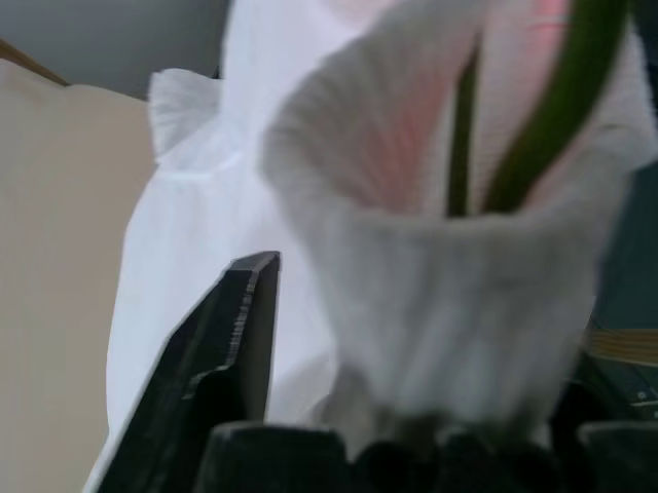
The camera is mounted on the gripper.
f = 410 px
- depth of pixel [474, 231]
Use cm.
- Around 8.7 cm
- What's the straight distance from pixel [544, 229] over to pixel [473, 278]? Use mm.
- Around 21 mm
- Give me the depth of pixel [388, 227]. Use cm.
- Around 9.2 cm
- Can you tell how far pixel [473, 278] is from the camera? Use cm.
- Around 8.1 cm
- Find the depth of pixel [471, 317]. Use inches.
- Around 3.0 in
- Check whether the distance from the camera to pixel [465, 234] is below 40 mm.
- No
